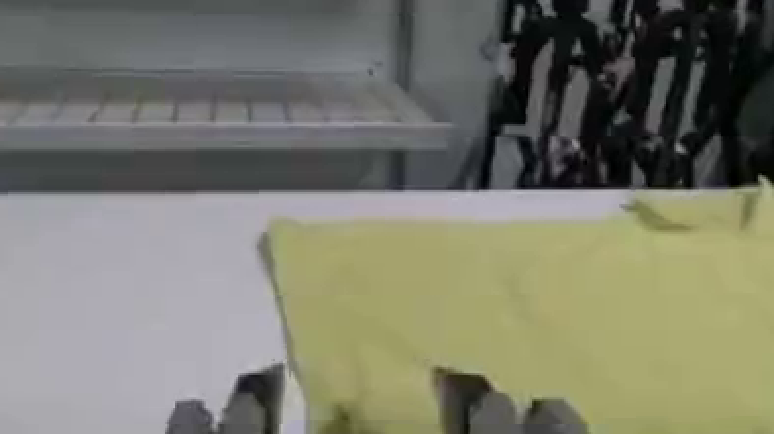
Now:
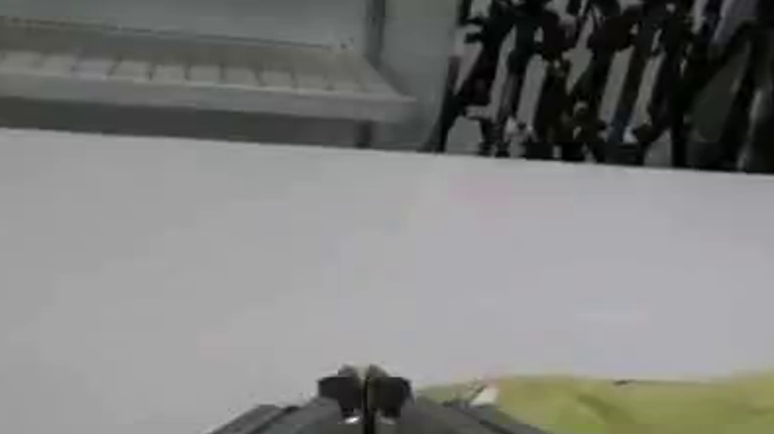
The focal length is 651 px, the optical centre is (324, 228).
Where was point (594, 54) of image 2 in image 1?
[636, 62]
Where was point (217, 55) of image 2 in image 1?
[241, 91]
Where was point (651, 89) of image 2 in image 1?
[697, 94]
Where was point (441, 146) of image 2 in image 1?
[484, 167]
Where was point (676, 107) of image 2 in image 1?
[725, 111]
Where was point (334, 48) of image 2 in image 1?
[362, 74]
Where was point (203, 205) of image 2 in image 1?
[253, 270]
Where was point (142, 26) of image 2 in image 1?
[163, 66]
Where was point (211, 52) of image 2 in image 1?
[235, 87]
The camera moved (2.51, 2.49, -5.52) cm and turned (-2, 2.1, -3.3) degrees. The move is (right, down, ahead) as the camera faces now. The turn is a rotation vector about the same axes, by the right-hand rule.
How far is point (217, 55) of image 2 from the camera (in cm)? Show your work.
Same point in image 1: (241, 91)
Lens distortion: small
Corrected for the turn = (241, 91) rotated by (2, -2.1, 3.3) degrees = (225, 61)
Parallax in x = 225 - 217 = 8 px, too small to triangulate
Depth: about 117.7 cm
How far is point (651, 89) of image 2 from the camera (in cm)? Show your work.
Same point in image 1: (697, 94)
Lens distortion: small
Corrected for the turn = (697, 94) rotated by (2, -2.1, 3.3) degrees = (676, 94)
Parallax in x = 676 - 651 = 25 px
Pixels from centre = 676 - 324 = 352 px
Depth = (focal length * move right - pixels from centre * move ahead) / parallax = (651 * 2.51 - 352 * (-5.52)) / 25 = (1634.01 - (-1943.04)) / 25 = 3577.05 / 25 = 143.1 cm
